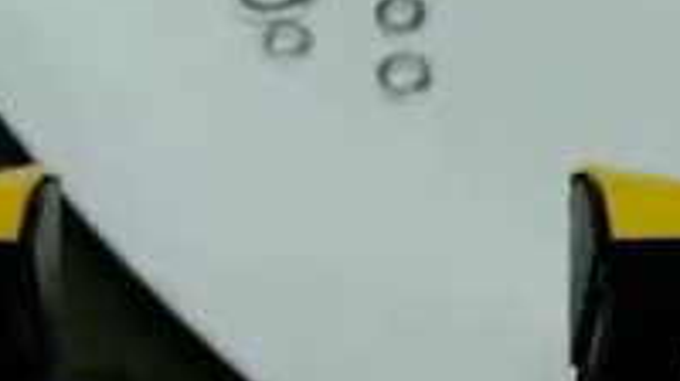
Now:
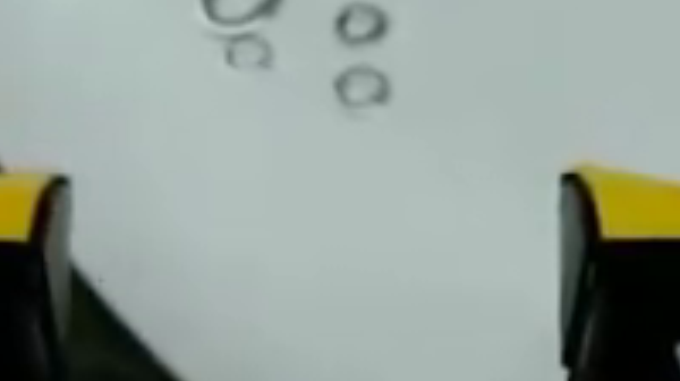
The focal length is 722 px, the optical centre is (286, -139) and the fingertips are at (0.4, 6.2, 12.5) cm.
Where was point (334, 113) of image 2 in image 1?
[374, 100]
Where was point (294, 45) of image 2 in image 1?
[332, 32]
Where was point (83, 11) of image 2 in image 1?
out of view
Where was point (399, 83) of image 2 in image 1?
[437, 72]
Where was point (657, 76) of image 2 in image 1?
out of view
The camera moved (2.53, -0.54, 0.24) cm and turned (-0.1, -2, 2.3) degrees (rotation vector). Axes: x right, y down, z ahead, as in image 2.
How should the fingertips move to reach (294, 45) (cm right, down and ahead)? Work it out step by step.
Same point in image 1: (332, 32)
Lens distortion: small
Corrected for the turn = (332, 32) rotated by (0.1, 2, -2.3) degrees = (364, 29)
Shift in x = 364 - 294 = 70 px
Pixels from centre = 364 - 286 = 78 px
Depth = (focal length × move right - pixels from centre × move ahead) / shift = (722 × 2.53 - 78 × 0.24) / 70 = (1826.66 - 18.72) / 70 = 1807.94 / 70 = 25.8 cm
Right of the camera ≈ 0.3 cm
Down from the camera ≈ 6.8 cm
Offset = (right, down, depth) - fingertips = (0.3, 6.8, 25.8) - (0.4, 6.2, 12.5) = (-0.1, 0.6, 13.3) cm
Would the fingertips close on that exact spot? no
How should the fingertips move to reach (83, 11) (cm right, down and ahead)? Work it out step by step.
Same point in image 1: out of view, so can't triangulate
Depth by eye ≈ 30.0 cm
Right of the camera ≈ -8.8 cm
Down from the camera ≈ 6.5 cm
Offset = (right, down, depth) - fingertips = (-8.8, 6.5, 30.0) - (0.4, 6.2, 12.5) = (-9.2, 0.3, 17.5) cm
Would the fingertips close on that exact spot? no
